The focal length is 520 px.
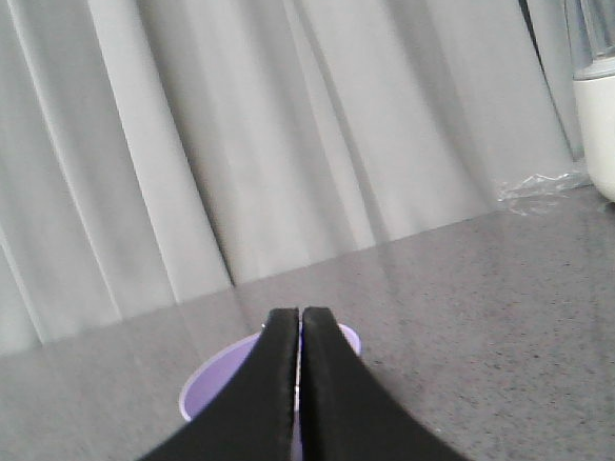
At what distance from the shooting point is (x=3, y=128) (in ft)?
2.55

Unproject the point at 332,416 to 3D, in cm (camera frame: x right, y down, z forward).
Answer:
(0.3, 2.6, 7.6)

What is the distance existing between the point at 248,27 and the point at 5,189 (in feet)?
1.43

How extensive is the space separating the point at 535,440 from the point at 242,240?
57.2cm

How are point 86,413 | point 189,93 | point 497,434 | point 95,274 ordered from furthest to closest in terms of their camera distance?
point 95,274
point 189,93
point 86,413
point 497,434

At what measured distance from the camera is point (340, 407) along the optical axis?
0.08 metres

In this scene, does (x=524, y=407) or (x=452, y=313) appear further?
(x=452, y=313)

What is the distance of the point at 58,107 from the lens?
758 mm

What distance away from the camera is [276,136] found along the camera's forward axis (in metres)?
0.79

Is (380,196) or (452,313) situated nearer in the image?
(452,313)

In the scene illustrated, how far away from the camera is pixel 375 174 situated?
80.7 cm

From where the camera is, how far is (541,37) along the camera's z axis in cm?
73.9

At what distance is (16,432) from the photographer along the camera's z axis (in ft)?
1.82

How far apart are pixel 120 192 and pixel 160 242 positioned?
9.9 centimetres

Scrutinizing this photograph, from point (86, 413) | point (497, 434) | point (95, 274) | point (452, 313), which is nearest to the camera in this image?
point (497, 434)

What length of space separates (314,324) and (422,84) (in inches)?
28.30

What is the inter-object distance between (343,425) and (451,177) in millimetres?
759

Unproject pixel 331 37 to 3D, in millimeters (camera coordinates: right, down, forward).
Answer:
(34, -283, 762)

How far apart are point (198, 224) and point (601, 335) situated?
561 millimetres

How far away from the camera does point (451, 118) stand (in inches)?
31.19

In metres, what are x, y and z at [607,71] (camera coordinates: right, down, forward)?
(0.320, -0.171, 0.564)

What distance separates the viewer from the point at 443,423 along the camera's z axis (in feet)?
1.16

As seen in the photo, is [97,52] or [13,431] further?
[97,52]
